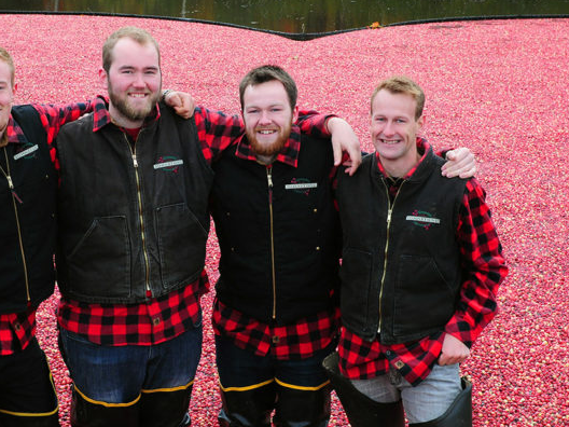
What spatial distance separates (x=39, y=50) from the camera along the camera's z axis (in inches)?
428

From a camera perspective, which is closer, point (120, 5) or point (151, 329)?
point (151, 329)

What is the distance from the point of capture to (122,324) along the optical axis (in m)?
2.98

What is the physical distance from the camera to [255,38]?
11969mm

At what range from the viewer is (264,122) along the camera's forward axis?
2.91 metres

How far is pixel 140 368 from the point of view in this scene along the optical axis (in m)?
3.06

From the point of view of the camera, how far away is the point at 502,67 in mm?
10631

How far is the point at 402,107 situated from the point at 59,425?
5.61 ft

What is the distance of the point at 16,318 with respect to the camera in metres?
2.89

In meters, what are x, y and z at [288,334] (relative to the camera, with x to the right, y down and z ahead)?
(0.01, 0.45, 3.14)

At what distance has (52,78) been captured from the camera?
9.46m

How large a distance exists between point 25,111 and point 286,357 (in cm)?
132

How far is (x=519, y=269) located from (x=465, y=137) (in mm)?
2736

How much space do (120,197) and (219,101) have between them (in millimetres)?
5857

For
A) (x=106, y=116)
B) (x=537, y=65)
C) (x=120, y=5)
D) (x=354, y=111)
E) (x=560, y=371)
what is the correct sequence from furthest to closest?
(x=120, y=5) → (x=537, y=65) → (x=354, y=111) → (x=560, y=371) → (x=106, y=116)

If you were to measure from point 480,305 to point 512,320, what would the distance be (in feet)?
5.59

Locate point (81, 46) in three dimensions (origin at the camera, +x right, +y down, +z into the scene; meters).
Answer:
(-2.77, -2.28, 11.12)

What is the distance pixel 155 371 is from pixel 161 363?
0.13 ft

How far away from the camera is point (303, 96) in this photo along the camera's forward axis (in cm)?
901

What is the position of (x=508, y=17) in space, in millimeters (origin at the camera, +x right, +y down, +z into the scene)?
(3596, -3179, 13881)

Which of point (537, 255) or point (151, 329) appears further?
point (537, 255)

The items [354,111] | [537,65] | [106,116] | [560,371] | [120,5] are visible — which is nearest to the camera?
[106,116]

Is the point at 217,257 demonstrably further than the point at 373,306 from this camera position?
Yes
